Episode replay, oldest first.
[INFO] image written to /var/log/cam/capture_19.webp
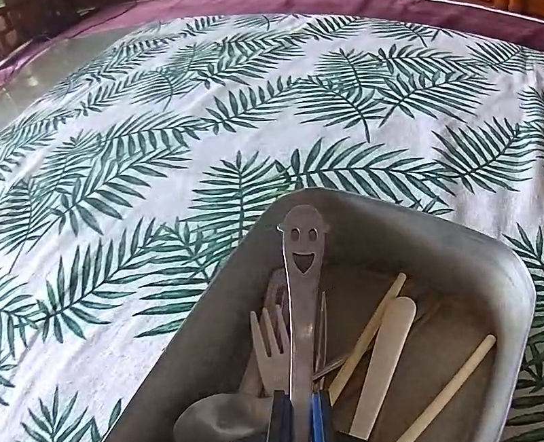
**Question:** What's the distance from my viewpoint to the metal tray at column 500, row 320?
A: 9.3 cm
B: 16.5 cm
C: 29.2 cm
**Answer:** B

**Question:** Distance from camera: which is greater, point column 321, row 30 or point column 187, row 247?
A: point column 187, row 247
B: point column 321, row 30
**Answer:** B

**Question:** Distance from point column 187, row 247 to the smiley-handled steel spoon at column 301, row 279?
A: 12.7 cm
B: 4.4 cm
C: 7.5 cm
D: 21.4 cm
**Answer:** A

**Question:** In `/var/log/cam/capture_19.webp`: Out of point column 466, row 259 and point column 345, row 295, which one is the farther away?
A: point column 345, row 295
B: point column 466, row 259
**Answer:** A

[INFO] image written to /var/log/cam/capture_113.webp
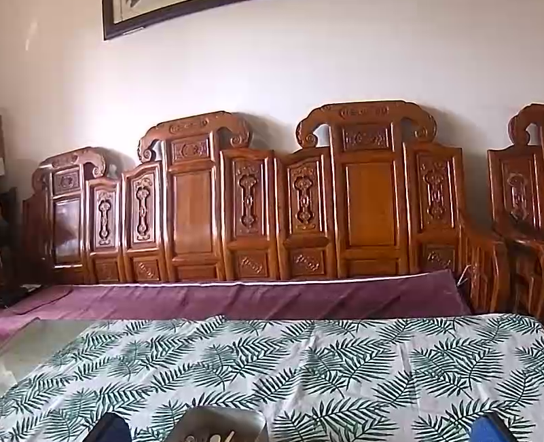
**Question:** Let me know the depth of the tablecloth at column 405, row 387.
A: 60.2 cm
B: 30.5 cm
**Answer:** A

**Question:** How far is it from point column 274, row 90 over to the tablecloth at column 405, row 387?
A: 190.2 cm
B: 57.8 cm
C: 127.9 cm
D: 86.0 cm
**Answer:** C

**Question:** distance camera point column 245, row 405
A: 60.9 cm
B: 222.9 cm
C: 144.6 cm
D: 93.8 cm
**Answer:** A

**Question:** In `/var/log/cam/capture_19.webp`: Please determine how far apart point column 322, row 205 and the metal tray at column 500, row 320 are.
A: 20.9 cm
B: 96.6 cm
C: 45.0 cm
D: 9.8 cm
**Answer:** D

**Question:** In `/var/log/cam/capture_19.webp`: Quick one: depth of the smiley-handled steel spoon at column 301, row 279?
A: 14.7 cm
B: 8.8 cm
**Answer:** A

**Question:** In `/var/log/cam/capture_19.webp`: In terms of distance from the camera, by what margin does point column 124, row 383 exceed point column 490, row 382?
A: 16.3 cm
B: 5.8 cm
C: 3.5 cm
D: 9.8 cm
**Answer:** C

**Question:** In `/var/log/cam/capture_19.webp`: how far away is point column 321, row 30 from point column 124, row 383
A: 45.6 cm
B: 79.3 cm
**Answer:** A

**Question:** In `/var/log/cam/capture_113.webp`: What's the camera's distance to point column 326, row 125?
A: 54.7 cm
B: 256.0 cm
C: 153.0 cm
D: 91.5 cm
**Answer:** C

